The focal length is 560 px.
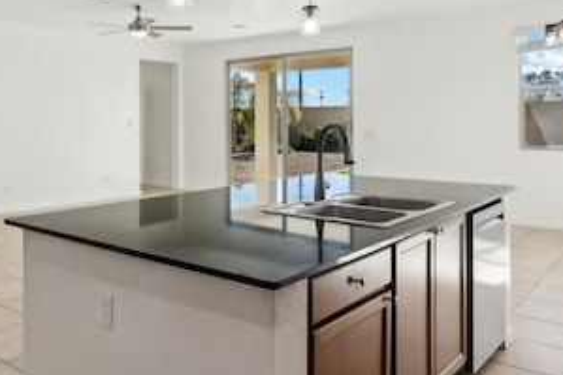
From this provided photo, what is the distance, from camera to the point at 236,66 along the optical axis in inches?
357

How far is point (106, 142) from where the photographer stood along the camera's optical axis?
8.31 meters

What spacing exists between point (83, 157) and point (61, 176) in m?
0.48

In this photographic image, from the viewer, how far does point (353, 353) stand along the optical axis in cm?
188

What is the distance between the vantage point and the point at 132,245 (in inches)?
67.1

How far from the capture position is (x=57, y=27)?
7028 mm

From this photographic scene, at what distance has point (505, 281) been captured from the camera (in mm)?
3382

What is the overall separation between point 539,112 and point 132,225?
6.07m

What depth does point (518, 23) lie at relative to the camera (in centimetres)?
681

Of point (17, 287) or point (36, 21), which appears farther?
point (36, 21)

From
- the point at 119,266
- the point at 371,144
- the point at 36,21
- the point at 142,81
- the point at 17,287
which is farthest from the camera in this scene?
the point at 142,81

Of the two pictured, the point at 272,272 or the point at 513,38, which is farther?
the point at 513,38

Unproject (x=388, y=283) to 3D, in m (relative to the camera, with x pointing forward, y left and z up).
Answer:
(2.10, -0.35, -0.32)

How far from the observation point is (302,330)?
1.60 m

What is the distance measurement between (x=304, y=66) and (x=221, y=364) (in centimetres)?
733

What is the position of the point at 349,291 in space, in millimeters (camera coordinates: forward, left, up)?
(1836, -188, -307)

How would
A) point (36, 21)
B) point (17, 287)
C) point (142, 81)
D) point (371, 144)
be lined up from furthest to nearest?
point (142, 81), point (371, 144), point (36, 21), point (17, 287)

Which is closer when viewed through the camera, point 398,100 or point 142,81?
point 398,100

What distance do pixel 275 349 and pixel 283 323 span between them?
67mm

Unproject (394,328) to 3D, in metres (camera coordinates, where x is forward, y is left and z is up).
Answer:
(2.16, -0.37, -0.48)

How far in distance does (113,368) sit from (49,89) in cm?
642

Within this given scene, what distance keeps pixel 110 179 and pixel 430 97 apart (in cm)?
471

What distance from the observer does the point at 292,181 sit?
11.0 feet
